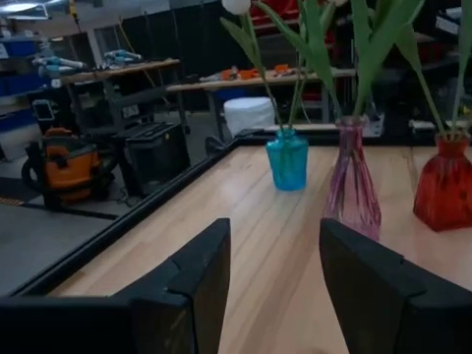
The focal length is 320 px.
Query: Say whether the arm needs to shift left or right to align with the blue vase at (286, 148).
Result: right
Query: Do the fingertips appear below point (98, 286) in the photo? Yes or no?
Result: no
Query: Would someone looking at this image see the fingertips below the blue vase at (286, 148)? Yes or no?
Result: yes
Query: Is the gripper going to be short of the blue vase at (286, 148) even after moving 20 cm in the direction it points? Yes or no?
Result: yes
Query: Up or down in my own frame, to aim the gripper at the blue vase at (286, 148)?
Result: down
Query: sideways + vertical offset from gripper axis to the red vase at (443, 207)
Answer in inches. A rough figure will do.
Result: 8 in to the right, 4 in down
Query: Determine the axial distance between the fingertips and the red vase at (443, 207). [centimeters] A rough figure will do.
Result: 24 cm
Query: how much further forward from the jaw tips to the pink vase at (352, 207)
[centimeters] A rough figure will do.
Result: 24 cm
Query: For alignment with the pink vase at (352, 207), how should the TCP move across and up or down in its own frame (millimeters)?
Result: 105 mm to the right, 99 mm down
